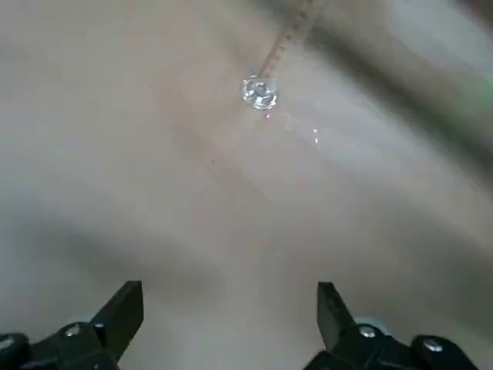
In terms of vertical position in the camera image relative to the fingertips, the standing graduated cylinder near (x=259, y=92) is further up.
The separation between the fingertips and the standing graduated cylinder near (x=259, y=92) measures 36.7 centimeters.
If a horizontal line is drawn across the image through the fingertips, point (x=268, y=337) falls below it.
